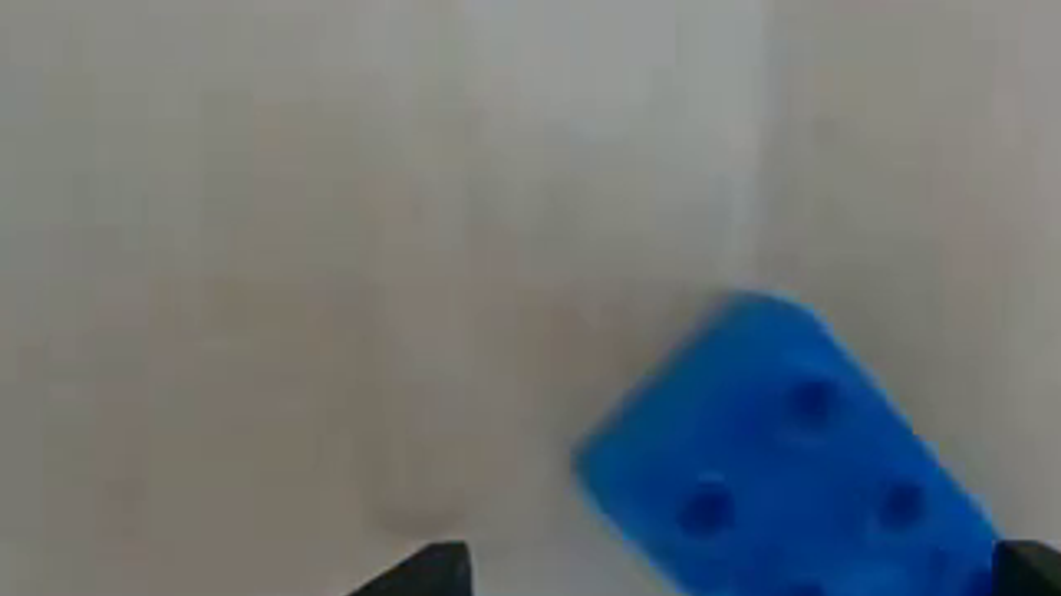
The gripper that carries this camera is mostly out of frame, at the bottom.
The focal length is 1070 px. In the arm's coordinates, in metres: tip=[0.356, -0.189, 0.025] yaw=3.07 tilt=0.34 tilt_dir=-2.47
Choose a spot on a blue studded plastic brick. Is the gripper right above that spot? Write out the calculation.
Blue studded plastic brick: at (759, 465)
Where the gripper would land: (702, 556)
Gap right in the picture ≈ 0.006 m
Gap up in the picture ≈ 0.010 m
Picture right, in the arm's axes = (cos(yaw), sin(yaw)) = (cos(3.07), sin(3.07)) = (-0.997, 0.072)
Picture up, in the arm's axes = (-sin(yaw), cos(yaw)) = (-0.072, -0.997)
Move = gap right × picture right + gap up × picture up = 0.006 × (-0.997, 0.072) + 0.010 × (-0.072, -0.997) = (-0.007, -0.010) m
Target = tip + move = (0.356, -0.189) + (-0.007, -0.010) = (0.349, -0.199) m
Length of the move = √((-0.007)² + (-0.010)²) = 0.012 m
Lined up (within 0.02 m)? 0.012 < 0.02, so yes
